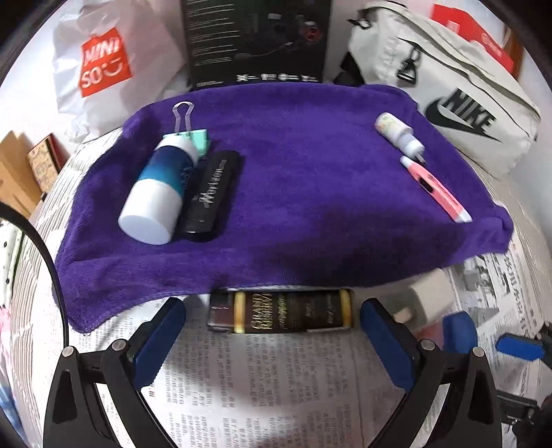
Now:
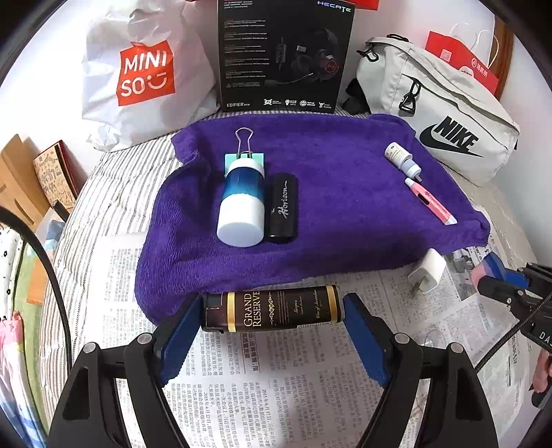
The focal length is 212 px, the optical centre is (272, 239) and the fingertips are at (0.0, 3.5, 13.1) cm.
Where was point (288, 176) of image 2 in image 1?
[232, 154]
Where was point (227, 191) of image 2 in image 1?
[140, 176]
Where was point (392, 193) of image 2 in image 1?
[379, 175]
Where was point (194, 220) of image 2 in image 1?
[111, 212]
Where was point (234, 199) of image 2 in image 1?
[138, 187]
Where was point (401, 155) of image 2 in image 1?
[396, 128]
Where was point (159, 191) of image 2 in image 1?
[81, 183]
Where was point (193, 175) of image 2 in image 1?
[118, 161]
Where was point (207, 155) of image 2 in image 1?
[150, 138]
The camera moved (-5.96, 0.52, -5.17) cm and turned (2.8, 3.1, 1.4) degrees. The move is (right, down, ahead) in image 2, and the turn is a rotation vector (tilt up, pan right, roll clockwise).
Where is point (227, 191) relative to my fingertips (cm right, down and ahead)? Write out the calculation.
In image 1: (140, 176)
Lens distortion: too large to triangulate
Estimated depth ≈ 16.4 cm
Right of the camera ≈ -3.6 cm
Down from the camera ≈ -3.9 cm
From the fingertips = (right, down, depth) − fingertips = (-3.6, -3.9, 16.4) − (0.0, 3.5, 13.1) = (-3.6, -7.4, 3.3) cm
Between the fingers? no
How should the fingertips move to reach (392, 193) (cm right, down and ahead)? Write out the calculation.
In image 1: (379, 175)
Lens distortion: too large to triangulate
Estimated depth ≈ 21.9 cm
Right of the camera ≈ 14.1 cm
Down from the camera ≈ -5.4 cm
From the fingertips = (right, down, depth) − fingertips = (14.1, -5.4, 21.9) − (0.0, 3.5, 13.1) = (14.1, -8.9, 8.8) cm
Between the fingers? no
